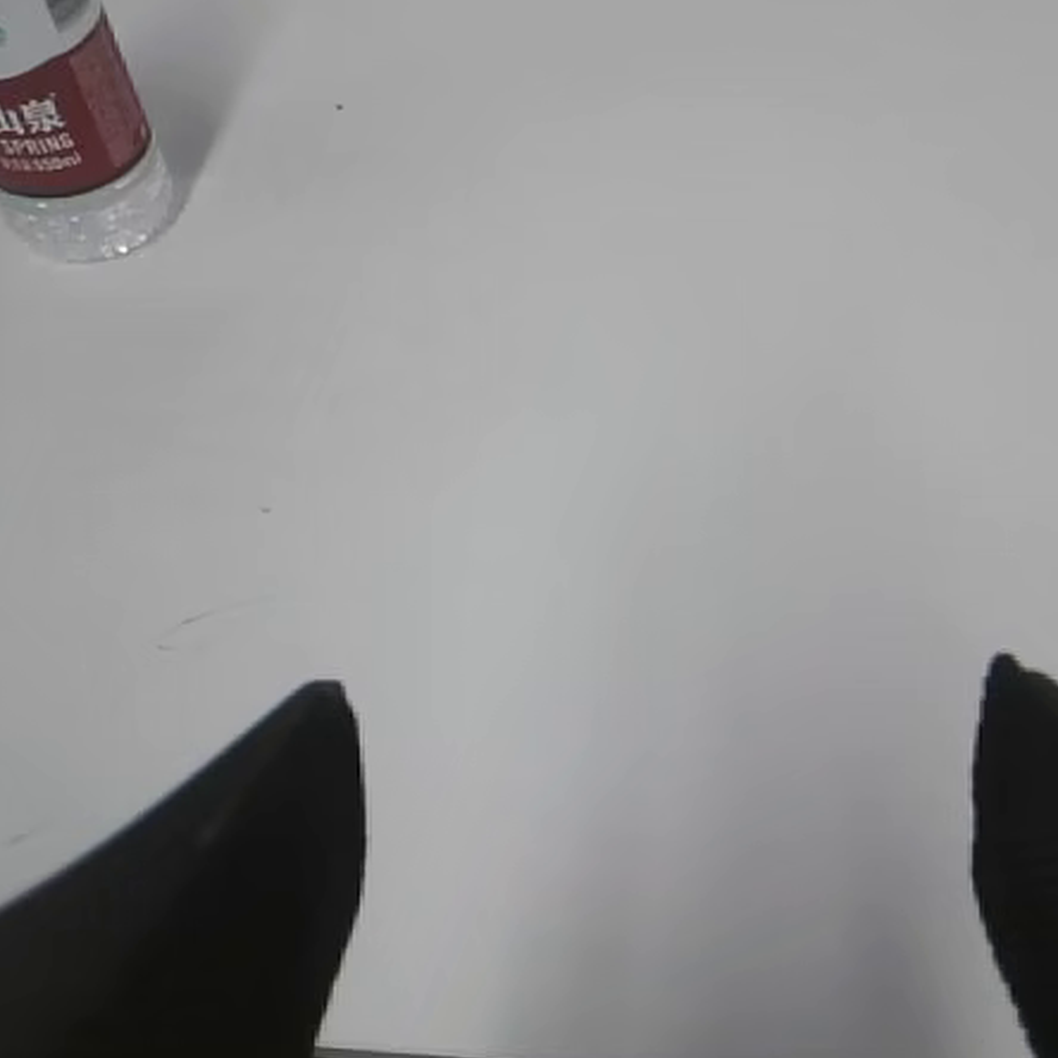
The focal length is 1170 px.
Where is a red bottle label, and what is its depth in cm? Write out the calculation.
Position in the image: (60, 129)
Opposite edges: (30, 71), (68, 194)
Apparent size = √((68 − 30)² + (194 − 71)²) = 129 px
True size ≈ 4.6 cm
Distance from the camera = focal length × true size ÷ apparent size = 1170 × 4.6 ÷ 129 = 41.7 cm
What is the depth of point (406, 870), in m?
0.324
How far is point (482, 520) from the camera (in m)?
0.393
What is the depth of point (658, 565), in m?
0.385
